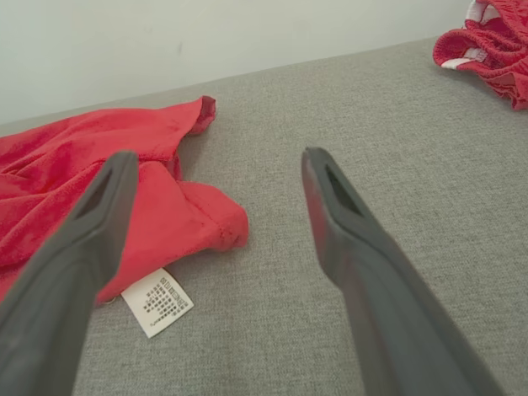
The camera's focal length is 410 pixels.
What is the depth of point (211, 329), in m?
0.195
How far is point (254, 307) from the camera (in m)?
0.201
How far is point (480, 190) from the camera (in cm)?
23.2
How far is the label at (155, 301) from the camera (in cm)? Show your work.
Physical size ≈ 2.7 cm
Opposite edges: (134, 316), (180, 285)
Size in the image = sqrt((180 - 134)^2 + (316 - 285)^2) = 55 px
Distance = focal length * physical size / size in the image = 410 * 2.7 / 55 = 20.1 cm
